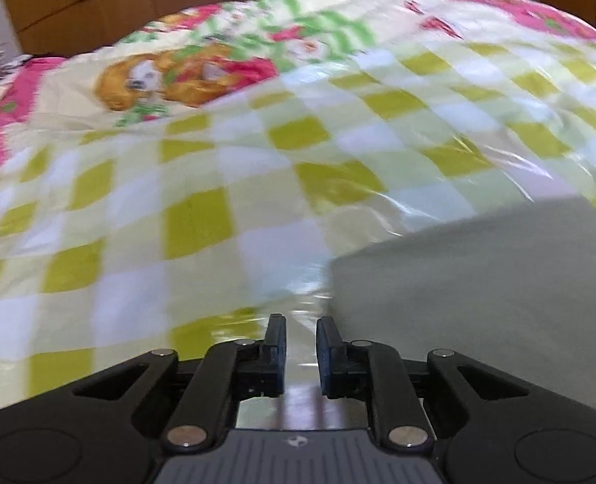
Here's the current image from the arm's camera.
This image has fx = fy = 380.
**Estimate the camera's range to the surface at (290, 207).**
Approximately 26.5 cm.

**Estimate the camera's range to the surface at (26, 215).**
Approximately 33.4 cm.

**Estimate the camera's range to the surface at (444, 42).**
Approximately 49.2 cm.

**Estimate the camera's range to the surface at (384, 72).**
Approximately 44.3 cm.

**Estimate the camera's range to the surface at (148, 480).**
Approximately 4.6 cm.

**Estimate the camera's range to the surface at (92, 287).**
Approximately 24.4 cm.

